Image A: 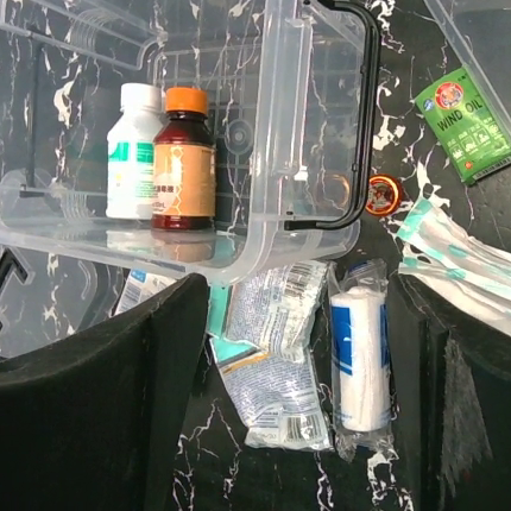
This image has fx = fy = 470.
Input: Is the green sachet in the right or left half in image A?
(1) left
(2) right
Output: (2)
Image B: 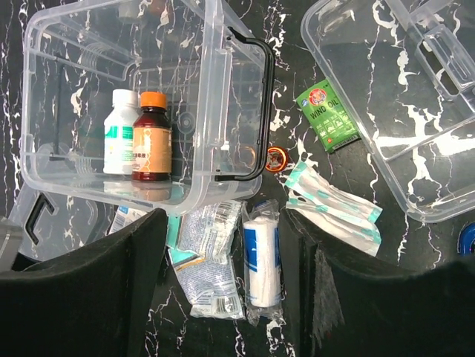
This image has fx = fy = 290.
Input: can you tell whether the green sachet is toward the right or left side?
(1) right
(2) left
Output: (1)
